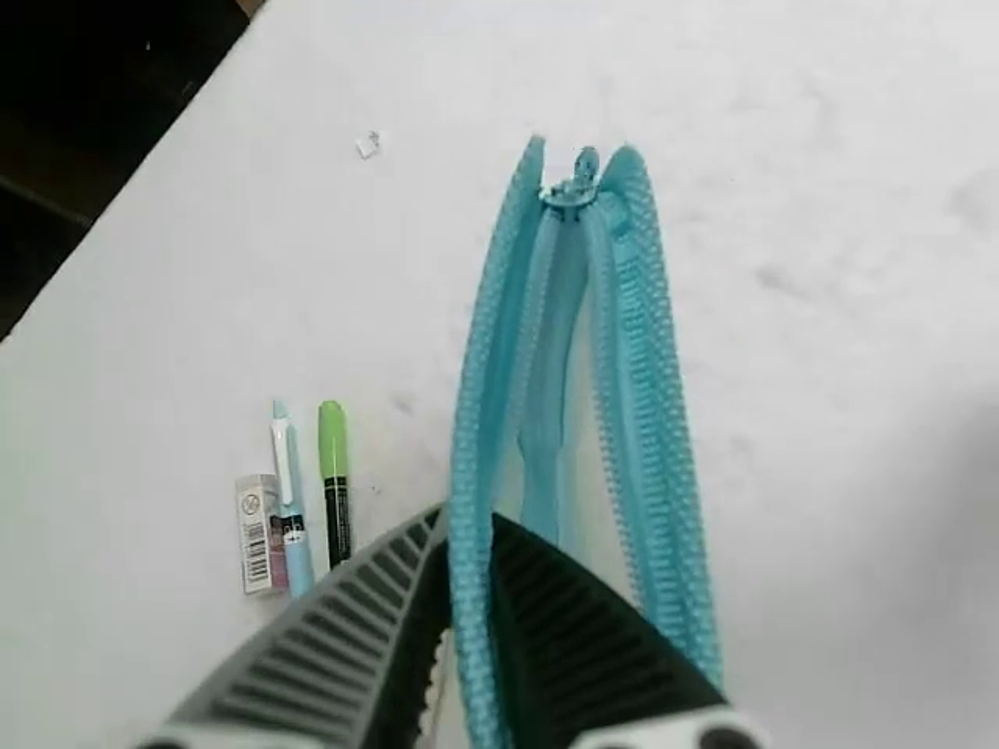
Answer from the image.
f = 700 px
For a grab at the centre of this view, which way should the robot correct to get the eraser, left or right?
Answer:
Left
If x were measured rightward from the left edge, which of the eraser and the image centre would have the higher x, the centre or the object?
Answer:
The centre
